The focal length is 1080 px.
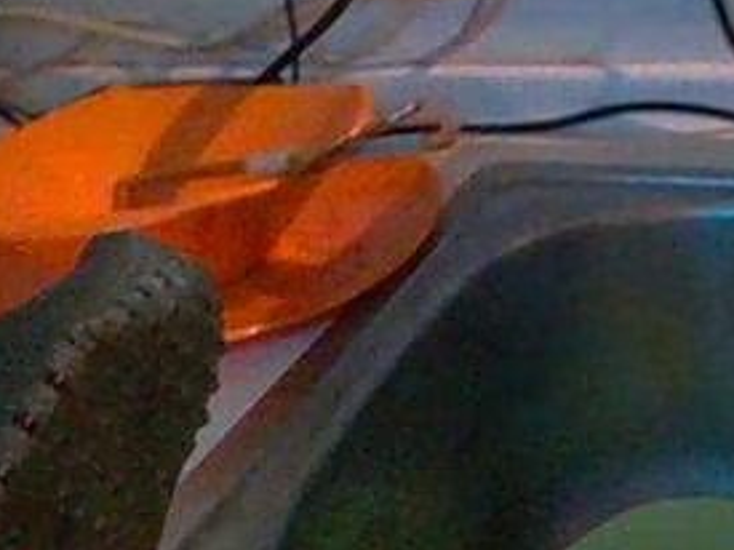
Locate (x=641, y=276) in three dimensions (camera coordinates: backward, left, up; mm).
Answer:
(-512, -135, -1)

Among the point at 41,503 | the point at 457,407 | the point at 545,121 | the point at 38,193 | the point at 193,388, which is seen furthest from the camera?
the point at 545,121

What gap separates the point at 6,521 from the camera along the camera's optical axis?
0.067m

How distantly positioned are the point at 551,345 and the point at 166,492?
1.398 feet

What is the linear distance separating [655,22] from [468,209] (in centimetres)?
15.4

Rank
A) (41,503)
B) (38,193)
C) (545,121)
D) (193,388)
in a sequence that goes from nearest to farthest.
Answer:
1. (41,503)
2. (193,388)
3. (38,193)
4. (545,121)

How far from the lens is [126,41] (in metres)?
0.711

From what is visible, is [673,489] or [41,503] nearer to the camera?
[41,503]

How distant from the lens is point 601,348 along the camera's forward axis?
1.696ft

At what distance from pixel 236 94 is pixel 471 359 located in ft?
0.653

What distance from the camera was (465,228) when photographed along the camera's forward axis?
514 mm

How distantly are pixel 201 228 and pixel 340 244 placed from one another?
0.081 meters

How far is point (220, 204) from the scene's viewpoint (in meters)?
0.424

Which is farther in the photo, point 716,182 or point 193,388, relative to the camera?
point 716,182

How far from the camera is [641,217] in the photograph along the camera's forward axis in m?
0.506

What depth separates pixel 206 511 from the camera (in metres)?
0.341

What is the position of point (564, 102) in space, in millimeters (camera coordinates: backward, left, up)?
(-601, -114, 99)

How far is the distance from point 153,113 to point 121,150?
0.026 meters

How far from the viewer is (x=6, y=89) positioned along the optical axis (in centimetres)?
76.5

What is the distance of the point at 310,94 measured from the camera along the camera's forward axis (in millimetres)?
542

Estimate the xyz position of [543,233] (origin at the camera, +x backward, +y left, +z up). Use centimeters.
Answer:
(-50.2, -8.5, 2.0)

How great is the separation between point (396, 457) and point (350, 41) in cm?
31.5

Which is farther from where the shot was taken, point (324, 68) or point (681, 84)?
point (324, 68)
